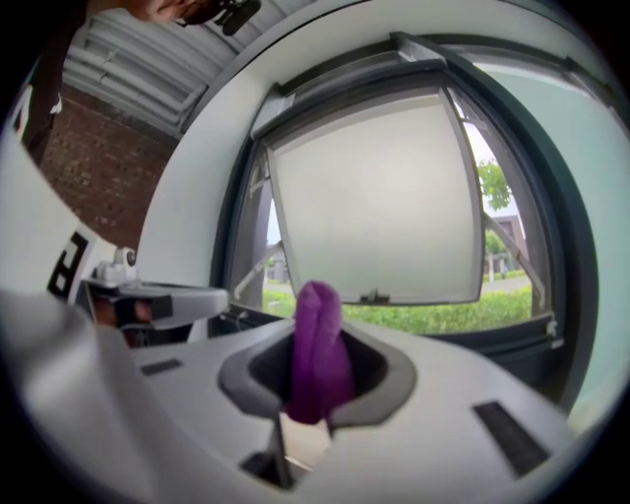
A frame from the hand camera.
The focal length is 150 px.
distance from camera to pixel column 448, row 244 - 37.7 cm.
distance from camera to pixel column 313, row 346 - 8.3 cm.
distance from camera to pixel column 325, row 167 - 54.2 cm.
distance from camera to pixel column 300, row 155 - 58.5 cm.
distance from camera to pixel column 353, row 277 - 55.1 cm.
